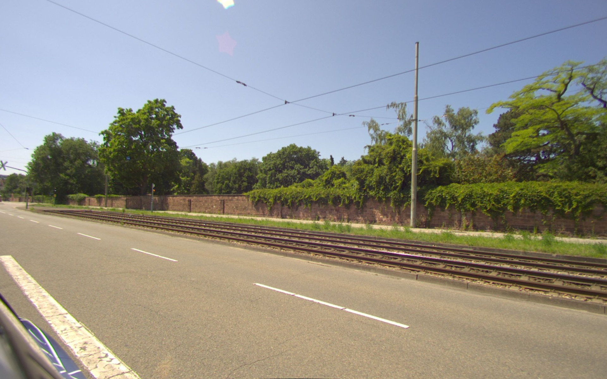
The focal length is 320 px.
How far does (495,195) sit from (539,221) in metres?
2.35

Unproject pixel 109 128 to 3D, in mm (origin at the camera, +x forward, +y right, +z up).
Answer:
(49033, -29441, 9080)

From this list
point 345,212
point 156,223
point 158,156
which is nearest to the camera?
point 345,212

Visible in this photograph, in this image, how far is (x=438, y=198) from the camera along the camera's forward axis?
19.1m

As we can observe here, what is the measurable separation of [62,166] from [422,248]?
93.3m

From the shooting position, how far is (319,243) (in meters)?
14.0

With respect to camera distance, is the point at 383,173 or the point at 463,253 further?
the point at 383,173

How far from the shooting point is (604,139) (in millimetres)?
23808

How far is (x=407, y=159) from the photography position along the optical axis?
20.6 meters

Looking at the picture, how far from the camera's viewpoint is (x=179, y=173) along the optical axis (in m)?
51.6

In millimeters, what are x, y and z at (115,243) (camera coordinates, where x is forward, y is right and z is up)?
(12306, -7164, -2111)

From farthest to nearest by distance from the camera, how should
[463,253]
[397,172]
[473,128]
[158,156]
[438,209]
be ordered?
[158,156] > [473,128] > [397,172] > [438,209] > [463,253]

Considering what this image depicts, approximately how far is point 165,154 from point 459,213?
40.2 m

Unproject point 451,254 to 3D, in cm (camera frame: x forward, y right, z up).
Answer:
(1171, 566, -237)

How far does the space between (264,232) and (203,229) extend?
4.09 m

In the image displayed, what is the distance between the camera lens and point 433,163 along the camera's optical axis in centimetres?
2284

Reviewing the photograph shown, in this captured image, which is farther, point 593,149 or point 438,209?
point 593,149

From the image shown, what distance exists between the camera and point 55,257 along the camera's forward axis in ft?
27.7

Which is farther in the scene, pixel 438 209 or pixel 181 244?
pixel 438 209

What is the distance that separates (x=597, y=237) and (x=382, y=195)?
10.8m

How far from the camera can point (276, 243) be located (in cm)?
1375

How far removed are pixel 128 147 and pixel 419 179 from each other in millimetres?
40753

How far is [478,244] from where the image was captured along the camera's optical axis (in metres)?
12.8
